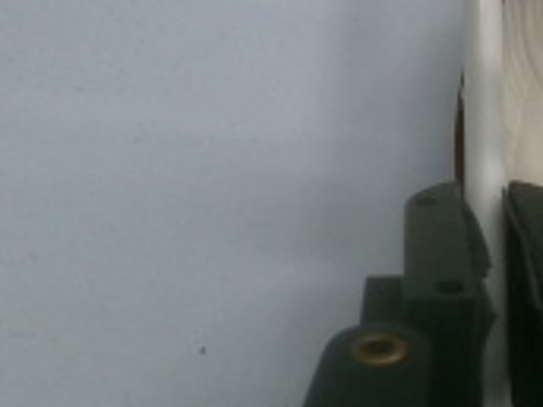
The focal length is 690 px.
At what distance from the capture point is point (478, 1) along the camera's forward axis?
4.57 inches

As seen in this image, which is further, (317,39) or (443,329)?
(317,39)

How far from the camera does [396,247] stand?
0.14 meters

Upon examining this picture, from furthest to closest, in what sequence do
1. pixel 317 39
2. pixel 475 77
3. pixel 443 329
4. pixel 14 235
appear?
pixel 317 39 → pixel 14 235 → pixel 475 77 → pixel 443 329

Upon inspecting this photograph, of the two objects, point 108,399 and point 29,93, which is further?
point 29,93

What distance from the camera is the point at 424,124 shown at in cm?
14.8

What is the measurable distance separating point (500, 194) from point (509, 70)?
0.153ft

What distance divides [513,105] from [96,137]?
8.2 centimetres

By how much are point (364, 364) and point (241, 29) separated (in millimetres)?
100

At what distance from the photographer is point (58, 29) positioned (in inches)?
5.71

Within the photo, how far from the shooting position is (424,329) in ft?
0.24

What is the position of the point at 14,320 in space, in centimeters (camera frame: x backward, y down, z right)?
(-12.2, 1.9, -4.0)

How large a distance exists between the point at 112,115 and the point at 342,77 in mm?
47

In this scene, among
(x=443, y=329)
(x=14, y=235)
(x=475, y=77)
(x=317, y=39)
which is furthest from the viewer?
(x=317, y=39)

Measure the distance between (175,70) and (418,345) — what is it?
9.2 centimetres

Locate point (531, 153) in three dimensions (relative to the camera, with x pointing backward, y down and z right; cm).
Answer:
(-13.8, -1.1, 5.5)

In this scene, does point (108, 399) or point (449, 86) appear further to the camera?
point (449, 86)

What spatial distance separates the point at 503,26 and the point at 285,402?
0.252 feet

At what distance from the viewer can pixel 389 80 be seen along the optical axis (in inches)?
5.98

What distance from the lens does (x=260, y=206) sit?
0.14 m

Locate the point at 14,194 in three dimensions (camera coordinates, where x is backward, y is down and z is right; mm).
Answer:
(-130, -2, -43)

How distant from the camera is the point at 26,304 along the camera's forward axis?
0.12 meters

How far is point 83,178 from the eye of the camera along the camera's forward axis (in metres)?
0.13
